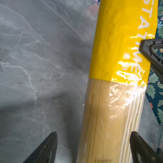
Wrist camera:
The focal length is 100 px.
Prompt: Estimate the gripper-frame move that brings the fingertips to the bag near (113, 100).
Response: Right by 2.2 cm; up by 1.1 cm; forward by 3.7 cm.

